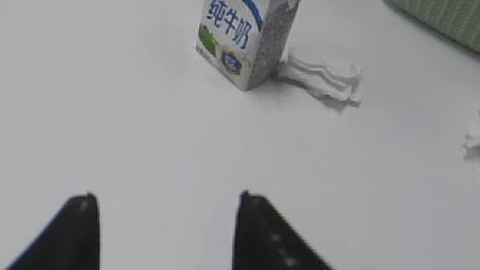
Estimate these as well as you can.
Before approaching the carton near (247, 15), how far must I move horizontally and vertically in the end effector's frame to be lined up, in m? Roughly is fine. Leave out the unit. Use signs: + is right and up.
0.06, -0.04

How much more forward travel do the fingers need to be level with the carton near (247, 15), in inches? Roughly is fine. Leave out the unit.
13

